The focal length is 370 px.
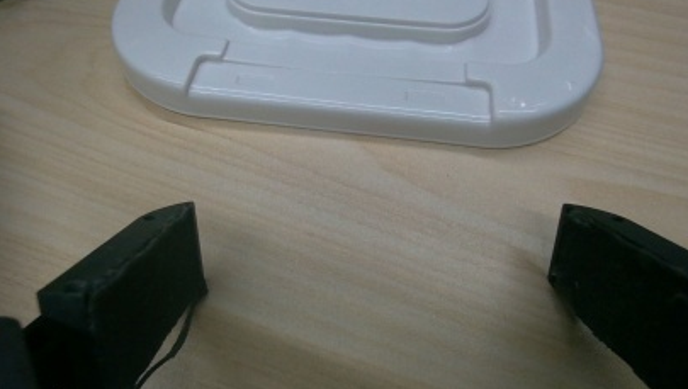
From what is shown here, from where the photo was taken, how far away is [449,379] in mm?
87

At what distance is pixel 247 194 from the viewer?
109 millimetres

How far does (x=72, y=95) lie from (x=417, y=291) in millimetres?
132

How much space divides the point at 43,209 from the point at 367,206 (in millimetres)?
95

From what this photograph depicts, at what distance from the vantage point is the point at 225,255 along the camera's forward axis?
101mm

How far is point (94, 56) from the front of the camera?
0.135 meters

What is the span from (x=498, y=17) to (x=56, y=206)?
0.526ft

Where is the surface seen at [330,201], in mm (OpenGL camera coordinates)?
(-4, -2, -108)

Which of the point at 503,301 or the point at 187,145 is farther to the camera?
the point at 187,145

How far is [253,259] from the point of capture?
0.329ft

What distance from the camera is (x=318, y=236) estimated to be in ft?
0.339

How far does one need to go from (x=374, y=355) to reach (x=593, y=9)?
0.138 metres

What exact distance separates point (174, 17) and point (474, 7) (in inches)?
4.28

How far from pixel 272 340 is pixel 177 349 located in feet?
0.076

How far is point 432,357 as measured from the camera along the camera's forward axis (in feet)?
0.293

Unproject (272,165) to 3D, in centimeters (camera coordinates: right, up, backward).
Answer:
(-2.2, 0.9, -11.4)

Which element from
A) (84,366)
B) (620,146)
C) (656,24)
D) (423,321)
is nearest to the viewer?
(84,366)

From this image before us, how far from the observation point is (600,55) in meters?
0.118

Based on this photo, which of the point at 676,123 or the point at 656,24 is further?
the point at 656,24

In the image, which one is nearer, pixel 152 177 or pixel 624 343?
pixel 624 343

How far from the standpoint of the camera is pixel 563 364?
0.291ft

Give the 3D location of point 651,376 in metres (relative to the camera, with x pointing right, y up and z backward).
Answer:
(0.053, -0.031, -0.064)

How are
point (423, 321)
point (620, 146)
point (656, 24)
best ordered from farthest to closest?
point (656, 24) > point (620, 146) > point (423, 321)
